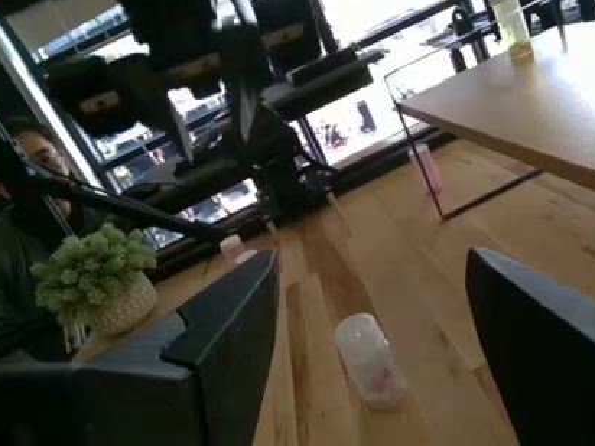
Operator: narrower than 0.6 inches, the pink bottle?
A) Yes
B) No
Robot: B
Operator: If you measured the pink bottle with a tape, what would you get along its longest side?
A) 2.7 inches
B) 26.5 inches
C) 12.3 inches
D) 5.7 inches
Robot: A
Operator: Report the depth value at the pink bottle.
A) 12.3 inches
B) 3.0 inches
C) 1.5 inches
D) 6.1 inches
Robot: A
